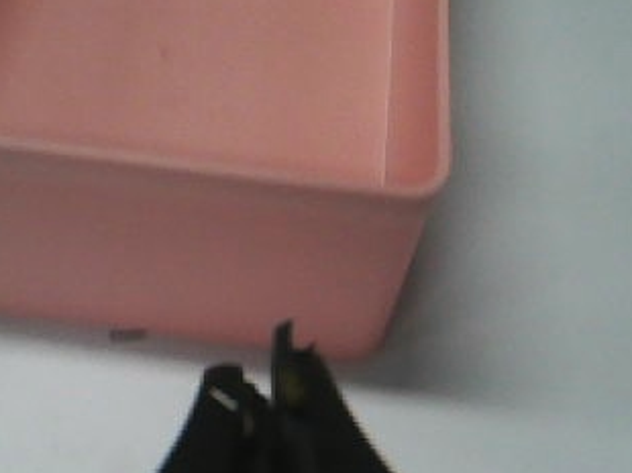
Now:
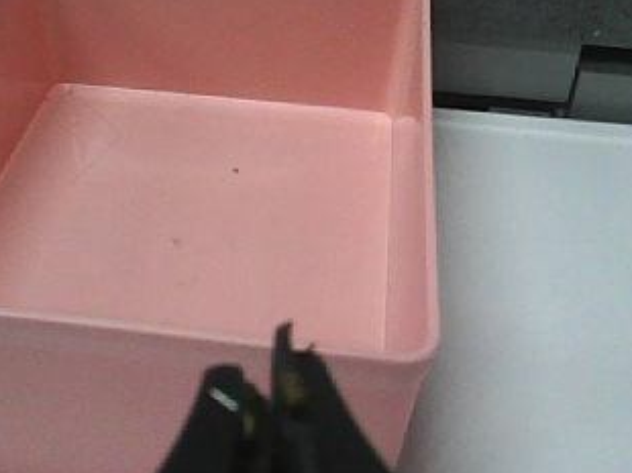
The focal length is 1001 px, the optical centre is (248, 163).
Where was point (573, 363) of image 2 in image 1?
[585, 184]
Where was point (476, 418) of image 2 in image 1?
[480, 243]
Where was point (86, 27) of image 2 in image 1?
out of view
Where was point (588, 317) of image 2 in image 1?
[602, 133]
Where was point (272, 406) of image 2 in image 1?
on the gripper
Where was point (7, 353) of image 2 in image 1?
out of view
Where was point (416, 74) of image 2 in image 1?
out of view
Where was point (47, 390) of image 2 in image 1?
[29, 227]
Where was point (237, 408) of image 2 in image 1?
on the gripper
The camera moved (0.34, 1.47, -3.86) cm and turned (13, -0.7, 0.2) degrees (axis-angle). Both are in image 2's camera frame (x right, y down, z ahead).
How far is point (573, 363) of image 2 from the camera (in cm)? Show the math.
In image 1: (585, 184)
Lens distortion: small
Without the rotation = (585, 184) rotated by (-13, 0.7, -0.2) degrees = (610, 416)
Parallax in y = 416 - 363 = 53 px
Pixels from centre = 416 - 163 = 253 px
Depth = (focal length * move down - pixels from centre * move ahead) / parallax = (1001 * 1.47 - 253 * (-3.86)) / 53 = (1471.47 - (-976.58)) / 53 = 2448.05 / 53 = 46.2 cm
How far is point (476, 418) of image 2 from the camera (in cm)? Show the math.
In image 1: (480, 243)
Lens distortion: small
Without the rotation = (480, 243) rotated by (-13, 0.7, -0.2) degrees = (505, 480)
Parallax in y = 480 - 418 = 62 px
Pixels from centre = 480 - 163 = 317 px
Depth = (focal length * move down - pixels from centre * move ahead) / parallax = (1001 * 1.47 - 317 * (-3.86)) / 62 = (1471.47 - (-1223.62)) / 62 = 2695.09 / 62 = 43.5 cm
